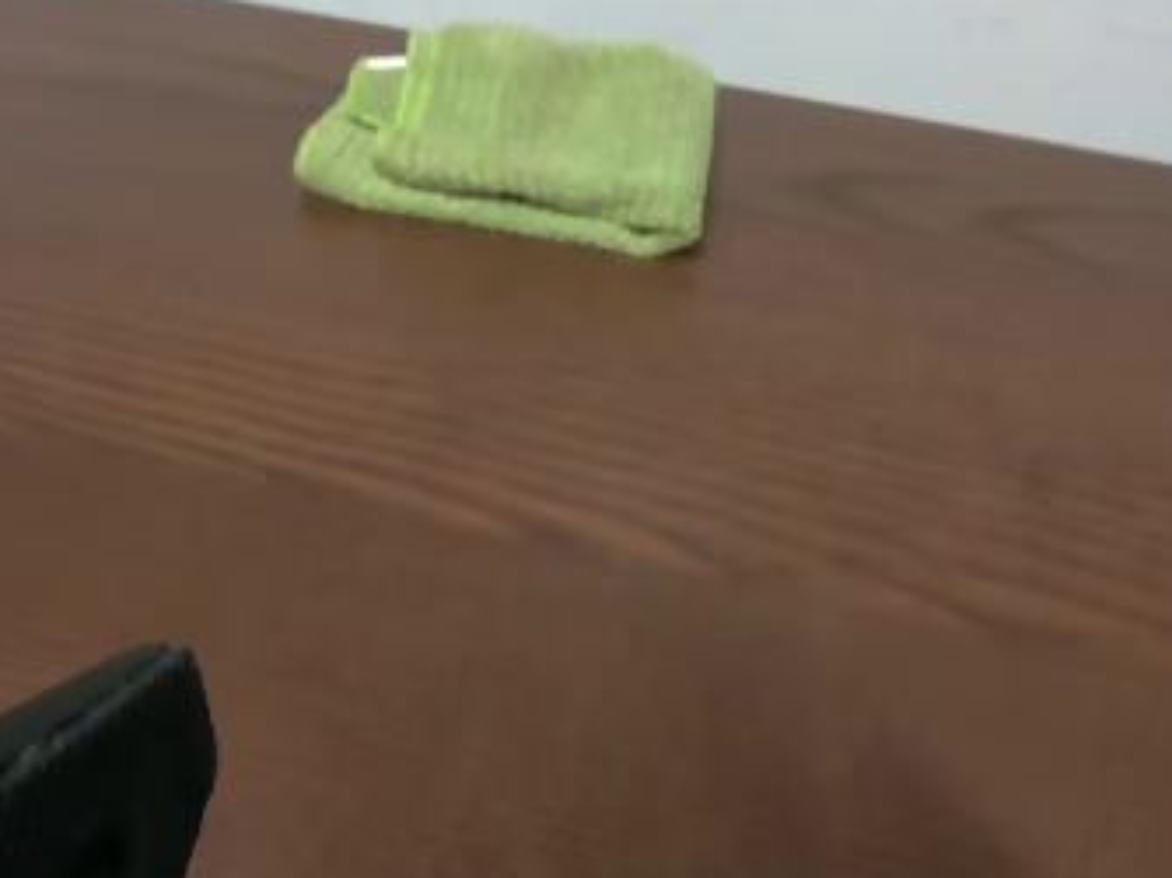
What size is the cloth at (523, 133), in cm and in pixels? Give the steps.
Actual size ~ 16.2 cm
Edge pixels: (333, 106), (707, 159)
Size in the image = sqrt((707 - 333)**2 + (159 - 106)**2) = 378 px
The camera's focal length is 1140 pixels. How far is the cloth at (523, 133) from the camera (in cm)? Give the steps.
Distance from the camera = focal length * actual size / size in the image = 1140 * 16.2 / 378 = 48.9 cm
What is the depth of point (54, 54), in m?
0.560
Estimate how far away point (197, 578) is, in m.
0.303
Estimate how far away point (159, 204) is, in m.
0.455
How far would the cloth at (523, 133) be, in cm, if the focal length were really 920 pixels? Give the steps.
Distance from the camera = focal length * actual size / size in the image = 920 * 16.2 / 378 = 39.4 cm
